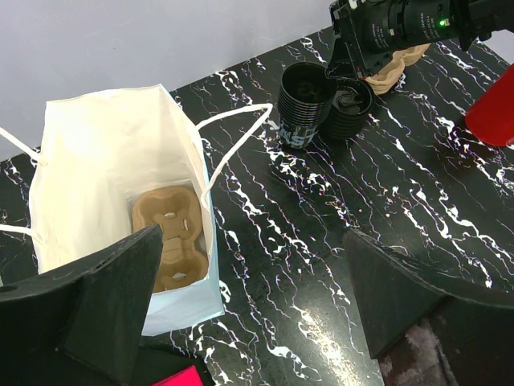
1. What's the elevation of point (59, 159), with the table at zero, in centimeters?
approx. 24.6 cm
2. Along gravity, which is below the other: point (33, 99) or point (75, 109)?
point (33, 99)
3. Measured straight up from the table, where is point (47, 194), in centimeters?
approx. 25.3 cm
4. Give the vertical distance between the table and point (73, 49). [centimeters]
approx. 16.0 cm
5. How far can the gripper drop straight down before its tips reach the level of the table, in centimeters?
approx. 36.5 cm
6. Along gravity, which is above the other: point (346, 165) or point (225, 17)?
point (225, 17)
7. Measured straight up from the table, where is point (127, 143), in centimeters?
approx. 18.2 cm
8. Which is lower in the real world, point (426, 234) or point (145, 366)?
point (426, 234)
